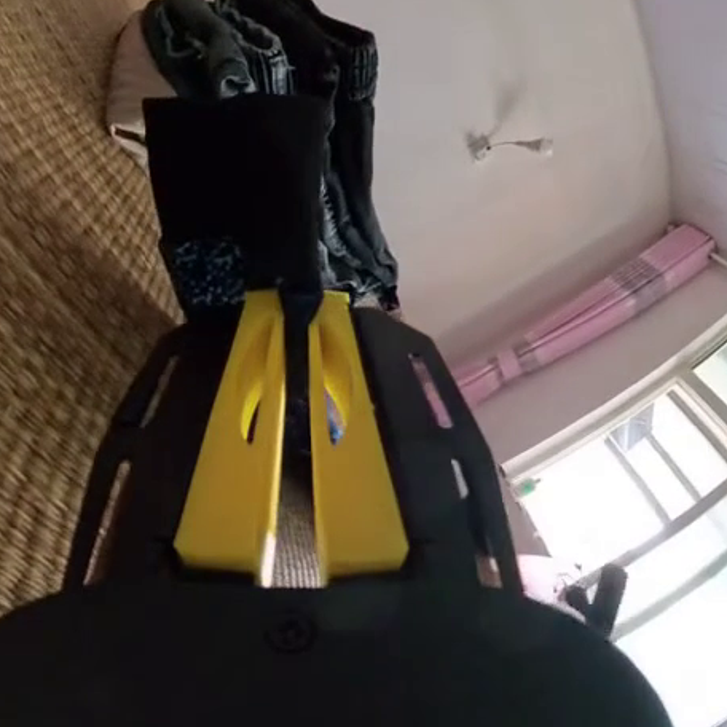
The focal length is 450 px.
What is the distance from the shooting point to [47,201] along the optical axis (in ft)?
0.896

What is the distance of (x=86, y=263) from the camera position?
0.299 metres

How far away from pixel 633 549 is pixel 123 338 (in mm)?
2964

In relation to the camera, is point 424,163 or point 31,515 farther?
point 424,163

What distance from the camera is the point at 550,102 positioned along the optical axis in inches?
97.90

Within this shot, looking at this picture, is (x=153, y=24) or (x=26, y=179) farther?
(x=153, y=24)

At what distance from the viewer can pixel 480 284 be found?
10.496 feet

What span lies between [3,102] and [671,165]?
4.005m

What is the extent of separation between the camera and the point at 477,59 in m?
2.259

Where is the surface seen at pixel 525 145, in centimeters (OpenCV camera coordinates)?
(104.0, -129.9, 251.6)

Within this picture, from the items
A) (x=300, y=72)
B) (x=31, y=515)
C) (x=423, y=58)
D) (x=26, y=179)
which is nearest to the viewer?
(x=31, y=515)

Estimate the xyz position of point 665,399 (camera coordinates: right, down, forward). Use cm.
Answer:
(212.3, 31.5, 284.6)

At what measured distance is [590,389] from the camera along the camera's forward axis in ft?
9.758

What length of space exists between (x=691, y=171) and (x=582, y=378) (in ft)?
5.843

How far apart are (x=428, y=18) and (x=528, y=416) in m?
2.592

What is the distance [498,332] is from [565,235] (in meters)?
0.895

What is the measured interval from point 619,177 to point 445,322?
1711 millimetres

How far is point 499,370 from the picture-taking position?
3238 millimetres

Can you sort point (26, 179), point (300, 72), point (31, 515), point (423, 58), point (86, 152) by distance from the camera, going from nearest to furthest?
1. point (31, 515)
2. point (26, 179)
3. point (86, 152)
4. point (300, 72)
5. point (423, 58)

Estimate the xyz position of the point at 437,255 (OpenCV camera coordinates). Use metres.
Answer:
(0.512, -0.714, 2.995)

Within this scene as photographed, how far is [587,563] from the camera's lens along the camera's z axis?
2.446 meters

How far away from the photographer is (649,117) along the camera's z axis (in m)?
2.653

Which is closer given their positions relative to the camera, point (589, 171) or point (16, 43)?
point (16, 43)
